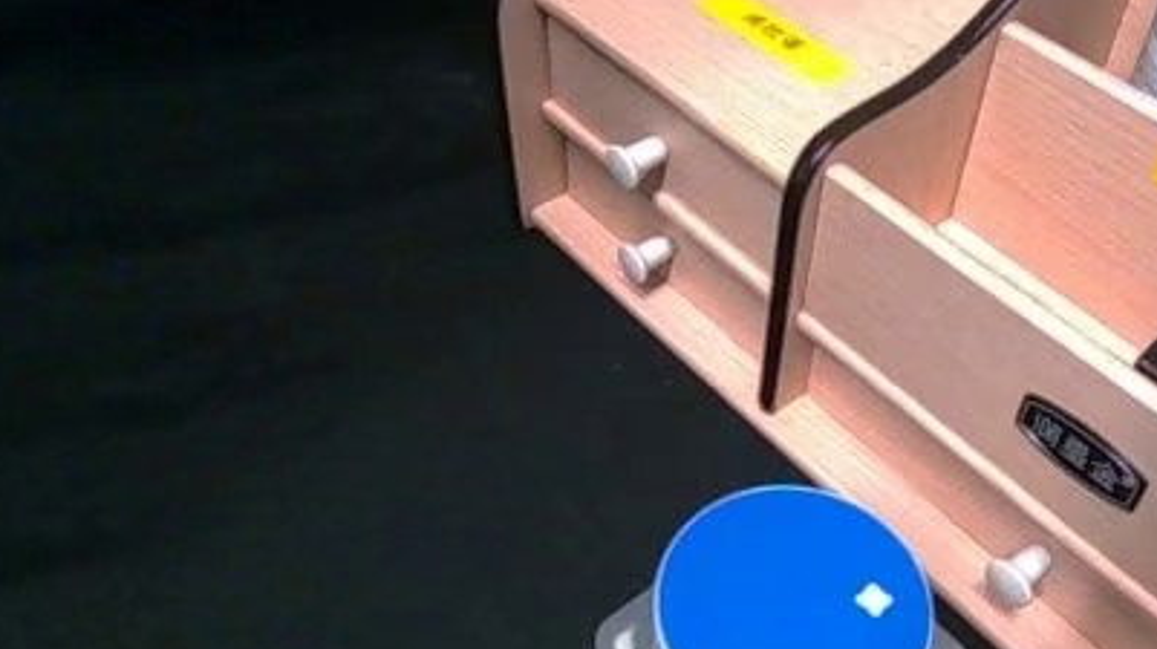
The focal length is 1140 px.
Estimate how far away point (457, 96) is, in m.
0.411
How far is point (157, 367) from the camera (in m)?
0.322
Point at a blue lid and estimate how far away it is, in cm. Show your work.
Location: (792, 601)
Edges: (656, 608), (930, 608)
Span in pixels = 930 - 656 = 274 px
Physical span ≈ 5.2 cm
Depth = focal length · physical span / span in pixels = 1140 · 5.2 / 274 = 21.6 cm
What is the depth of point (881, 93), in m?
0.258
